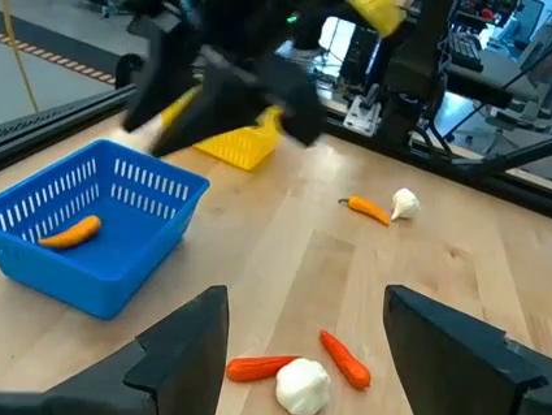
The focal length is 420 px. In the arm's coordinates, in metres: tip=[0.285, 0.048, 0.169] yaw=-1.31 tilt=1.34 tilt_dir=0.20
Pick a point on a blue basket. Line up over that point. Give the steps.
Blue basket: at (90, 237)
Going straight down, the gripper lands: below the image
Offset right in the image: about -0.127 m
Offset up in the image: about 0.217 m
Image right, in the arm's axes = (cos(yaw), sin(yaw)) = (cos(-1.31), sin(-1.31)) = (0.258, -0.966)
Image up, in the arm's axes = (-sin(yaw), cos(yaw)) = (0.966, 0.258)
Move = offset right * image right + offset up * image up = -0.127 * (0.258, -0.966) + 0.217 * (0.966, 0.258) = (0.177, 0.179) m
Target = tip + move = (0.285, 0.048) + (0.177, 0.179) = (0.462, 0.227) m
Length of the move = sqrt(0.177^2 + 0.179^2) = 0.252 m
Lined up before moving (within 0.02 m)? 0.252 >= 0.02, so no
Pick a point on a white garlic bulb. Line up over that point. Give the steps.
White garlic bulb: at (303, 385)
Going straight down, the gripper lands: below the image
Offset right in the image: about 0.050 m
Offset up in the image: about 0.092 m
Image right, in the arm's axes = (cos(yaw), sin(yaw)) = (cos(-1.31), sin(-1.31)) = (0.258, -0.966)
Image up, in the arm's axes = (-sin(yaw), cos(yaw)) = (0.966, 0.258)
Move = offset right * image right + offset up * image up = 0.050 * (0.258, -0.966) + 0.092 * (0.966, 0.258) = (0.102, -0.025) m
Target = tip + move = (0.285, 0.048) + (0.102, -0.025) = (0.387, 0.023) m
Length of the move = sqrt(0.102^2 + (-0.025)^2) = 0.105 m
Lined up before moving (within 0.02 m)? 0.105 >= 0.02, so no
